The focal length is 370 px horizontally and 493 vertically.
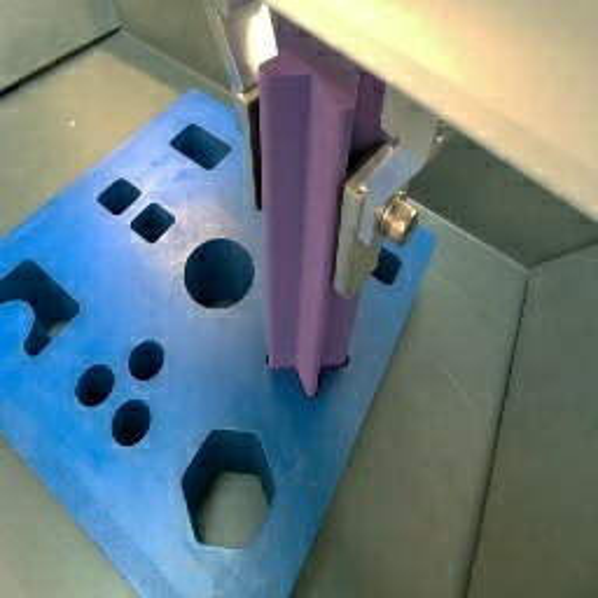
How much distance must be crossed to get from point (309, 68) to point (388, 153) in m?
0.032

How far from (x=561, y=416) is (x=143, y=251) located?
0.265m

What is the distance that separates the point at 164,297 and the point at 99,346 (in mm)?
40

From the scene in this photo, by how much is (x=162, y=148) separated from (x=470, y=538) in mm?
285

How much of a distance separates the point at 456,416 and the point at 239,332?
15.5 centimetres

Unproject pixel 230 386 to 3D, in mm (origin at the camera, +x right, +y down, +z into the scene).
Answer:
(-32, 34, 190)

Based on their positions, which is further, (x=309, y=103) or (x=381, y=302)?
(x=381, y=302)

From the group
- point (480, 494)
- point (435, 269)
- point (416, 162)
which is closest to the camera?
point (416, 162)

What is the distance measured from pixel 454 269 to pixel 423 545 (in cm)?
17.3

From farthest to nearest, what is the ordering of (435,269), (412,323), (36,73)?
(36,73), (435,269), (412,323)

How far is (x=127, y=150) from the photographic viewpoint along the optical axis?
268 millimetres

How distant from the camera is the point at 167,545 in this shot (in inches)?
6.03

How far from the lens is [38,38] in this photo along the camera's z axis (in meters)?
0.393

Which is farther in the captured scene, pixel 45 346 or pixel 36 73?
pixel 36 73

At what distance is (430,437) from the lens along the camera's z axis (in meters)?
0.240

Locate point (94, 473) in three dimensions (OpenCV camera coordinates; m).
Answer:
(-0.090, 0.060, 0.165)

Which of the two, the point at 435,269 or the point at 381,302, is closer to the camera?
the point at 381,302

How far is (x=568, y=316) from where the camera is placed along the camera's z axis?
25.3 centimetres

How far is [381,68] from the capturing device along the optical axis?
3.06 inches

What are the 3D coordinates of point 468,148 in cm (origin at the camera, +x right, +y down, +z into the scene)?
(14.7, -9.5, 30.3)

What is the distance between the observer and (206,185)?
25.8 centimetres

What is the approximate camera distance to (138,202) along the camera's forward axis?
246mm

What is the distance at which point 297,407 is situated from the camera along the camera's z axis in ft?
0.614
